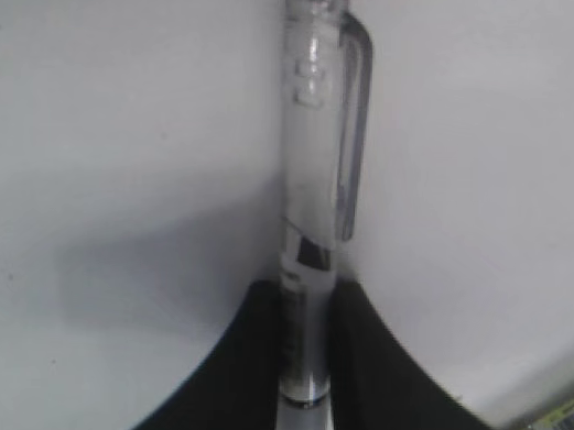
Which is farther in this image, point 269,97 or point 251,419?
point 269,97

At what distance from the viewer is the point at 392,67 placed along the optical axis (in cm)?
9.5

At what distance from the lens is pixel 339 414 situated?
105mm

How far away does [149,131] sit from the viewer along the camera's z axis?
9.9 cm

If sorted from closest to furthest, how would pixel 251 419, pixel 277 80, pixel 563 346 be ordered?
pixel 251 419 → pixel 277 80 → pixel 563 346

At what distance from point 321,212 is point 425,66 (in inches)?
1.28

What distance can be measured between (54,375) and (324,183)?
0.073 metres

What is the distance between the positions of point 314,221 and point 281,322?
2.2 centimetres

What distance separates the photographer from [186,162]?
101mm

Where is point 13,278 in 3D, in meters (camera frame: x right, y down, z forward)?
(-0.055, 0.013, 0.111)

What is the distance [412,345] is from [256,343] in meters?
0.044

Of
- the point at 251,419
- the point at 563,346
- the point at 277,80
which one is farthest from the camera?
the point at 563,346

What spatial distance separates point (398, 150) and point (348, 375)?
0.041 metres

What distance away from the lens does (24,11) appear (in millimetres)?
90

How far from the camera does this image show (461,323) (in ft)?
0.388

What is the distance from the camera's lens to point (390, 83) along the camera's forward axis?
0.314 ft

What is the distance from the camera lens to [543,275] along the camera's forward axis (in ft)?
0.373

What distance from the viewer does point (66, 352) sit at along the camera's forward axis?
119mm

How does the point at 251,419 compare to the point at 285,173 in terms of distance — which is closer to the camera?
the point at 251,419

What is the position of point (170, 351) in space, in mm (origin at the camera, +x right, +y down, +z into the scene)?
(-25, 29, 120)

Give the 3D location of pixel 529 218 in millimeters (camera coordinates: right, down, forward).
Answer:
(48, 1, 108)

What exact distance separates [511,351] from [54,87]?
0.108 metres

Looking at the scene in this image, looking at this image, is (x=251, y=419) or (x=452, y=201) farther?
(x=452, y=201)
